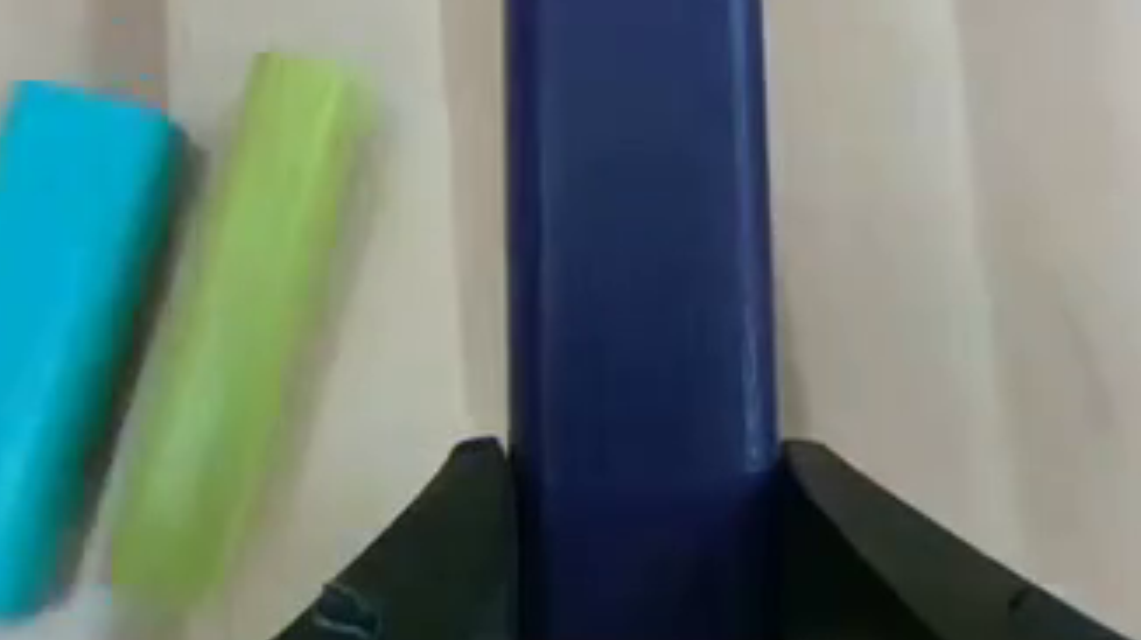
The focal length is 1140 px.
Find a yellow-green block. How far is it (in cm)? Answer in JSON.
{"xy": [243, 320], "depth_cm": 16.2}
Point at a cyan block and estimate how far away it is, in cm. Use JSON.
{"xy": [15, 389], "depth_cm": 15.7}
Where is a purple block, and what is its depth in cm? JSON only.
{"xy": [635, 215], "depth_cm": 10.3}
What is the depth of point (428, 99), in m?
0.185
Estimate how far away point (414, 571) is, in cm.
7.7
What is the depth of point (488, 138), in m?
0.185
